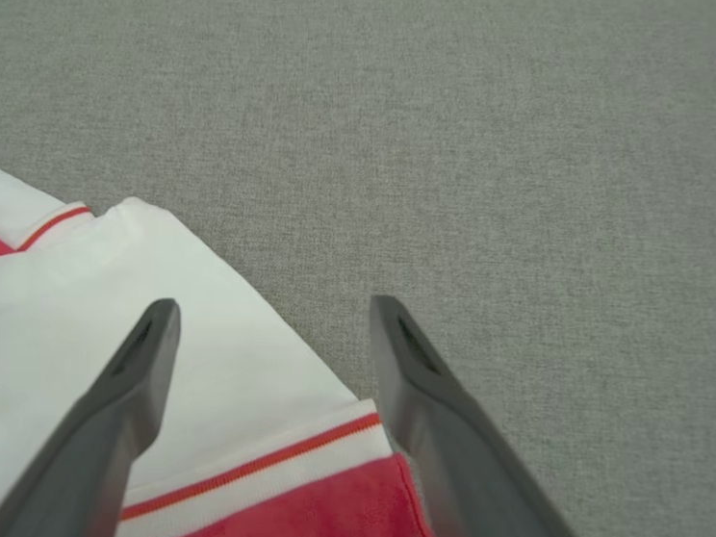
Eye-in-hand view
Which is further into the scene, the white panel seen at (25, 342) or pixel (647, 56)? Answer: pixel (647, 56)
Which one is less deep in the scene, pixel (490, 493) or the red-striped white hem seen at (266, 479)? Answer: pixel (490, 493)
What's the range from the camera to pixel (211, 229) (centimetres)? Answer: 18.6 cm
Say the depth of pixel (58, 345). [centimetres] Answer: 13.3 cm
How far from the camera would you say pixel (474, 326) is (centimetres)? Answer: 19.3 cm
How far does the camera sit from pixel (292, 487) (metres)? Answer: 0.138 m
